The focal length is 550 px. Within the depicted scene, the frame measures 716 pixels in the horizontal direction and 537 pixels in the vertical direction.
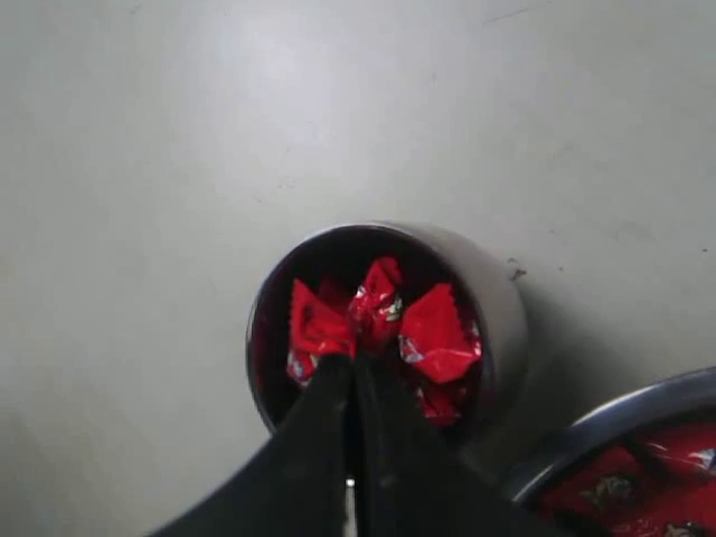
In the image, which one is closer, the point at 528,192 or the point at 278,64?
the point at 528,192

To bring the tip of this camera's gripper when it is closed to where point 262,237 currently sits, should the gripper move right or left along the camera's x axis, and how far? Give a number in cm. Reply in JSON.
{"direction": "left", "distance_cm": 4.2}

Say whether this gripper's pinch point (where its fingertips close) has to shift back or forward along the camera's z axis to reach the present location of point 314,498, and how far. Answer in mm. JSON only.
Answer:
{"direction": "back", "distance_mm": 54}

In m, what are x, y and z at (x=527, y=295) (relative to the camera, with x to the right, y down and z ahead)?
(0.062, 0.019, 0.201)

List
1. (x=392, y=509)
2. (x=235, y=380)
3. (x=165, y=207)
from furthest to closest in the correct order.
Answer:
1. (x=165, y=207)
2. (x=235, y=380)
3. (x=392, y=509)

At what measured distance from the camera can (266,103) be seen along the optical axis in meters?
0.25

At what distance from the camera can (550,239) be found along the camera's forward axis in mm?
200

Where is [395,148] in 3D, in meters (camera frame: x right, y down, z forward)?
(0.016, -0.040, 0.227)

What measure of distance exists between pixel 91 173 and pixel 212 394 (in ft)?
0.45

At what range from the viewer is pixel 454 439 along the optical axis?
0.441ft

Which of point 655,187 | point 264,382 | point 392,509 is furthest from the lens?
point 655,187

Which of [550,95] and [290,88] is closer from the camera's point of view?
[550,95]

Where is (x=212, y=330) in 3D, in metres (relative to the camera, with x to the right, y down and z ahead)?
(-0.067, 0.039, 0.255)

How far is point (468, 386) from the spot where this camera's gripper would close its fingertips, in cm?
3.3

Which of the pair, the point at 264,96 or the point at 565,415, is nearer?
the point at 565,415

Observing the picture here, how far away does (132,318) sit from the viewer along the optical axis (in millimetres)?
274

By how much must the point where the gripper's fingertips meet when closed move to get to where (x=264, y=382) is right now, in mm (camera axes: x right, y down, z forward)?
(-25, 7, 36)

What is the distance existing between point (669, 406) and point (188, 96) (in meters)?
0.24

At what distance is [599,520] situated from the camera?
6.54 inches

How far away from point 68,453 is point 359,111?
8.83 inches

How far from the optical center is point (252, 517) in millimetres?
61

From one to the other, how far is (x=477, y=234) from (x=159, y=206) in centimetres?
15.8

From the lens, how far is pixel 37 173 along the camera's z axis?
1.020 feet

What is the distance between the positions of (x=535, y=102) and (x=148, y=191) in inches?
7.37

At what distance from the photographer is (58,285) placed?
296 millimetres

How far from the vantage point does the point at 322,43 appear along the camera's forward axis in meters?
0.25

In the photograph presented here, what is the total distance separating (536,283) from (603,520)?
77 millimetres
